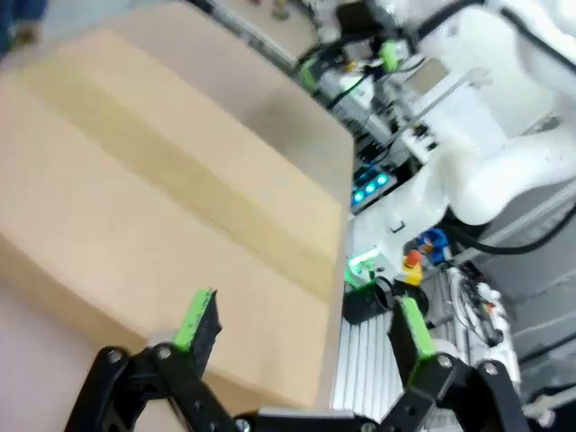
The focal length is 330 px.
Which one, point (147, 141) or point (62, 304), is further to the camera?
point (147, 141)

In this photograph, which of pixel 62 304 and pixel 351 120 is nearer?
pixel 62 304

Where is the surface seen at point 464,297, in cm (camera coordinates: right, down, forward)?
(56.5, 24.5, 92.0)

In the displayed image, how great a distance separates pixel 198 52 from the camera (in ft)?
1.905

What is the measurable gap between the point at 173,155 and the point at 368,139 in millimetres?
1611

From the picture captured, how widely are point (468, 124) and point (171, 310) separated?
1820 mm

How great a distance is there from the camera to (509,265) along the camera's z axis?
7.460 feet

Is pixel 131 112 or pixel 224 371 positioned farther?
pixel 131 112

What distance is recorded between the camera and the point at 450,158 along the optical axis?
59.8cm

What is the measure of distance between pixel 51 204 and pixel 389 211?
0.647m

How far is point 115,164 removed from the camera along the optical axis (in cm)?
21.4

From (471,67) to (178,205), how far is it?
296.4 cm

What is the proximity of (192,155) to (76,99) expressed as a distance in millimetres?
114

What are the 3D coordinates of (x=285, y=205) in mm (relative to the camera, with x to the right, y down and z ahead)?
(-2, -15, 319)

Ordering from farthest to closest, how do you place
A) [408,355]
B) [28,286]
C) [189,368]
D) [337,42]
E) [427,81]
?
[427,81], [337,42], [28,286], [408,355], [189,368]

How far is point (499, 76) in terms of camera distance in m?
2.250

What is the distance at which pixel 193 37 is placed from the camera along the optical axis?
60.4 cm

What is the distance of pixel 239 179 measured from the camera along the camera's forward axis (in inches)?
11.63

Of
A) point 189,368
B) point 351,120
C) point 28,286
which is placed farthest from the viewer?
point 351,120

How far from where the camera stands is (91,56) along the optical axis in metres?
0.244

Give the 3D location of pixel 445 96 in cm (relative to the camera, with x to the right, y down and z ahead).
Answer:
(82.2, -64.9, 149.0)

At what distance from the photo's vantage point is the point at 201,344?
0.112m

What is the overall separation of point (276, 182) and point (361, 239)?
45.1 cm
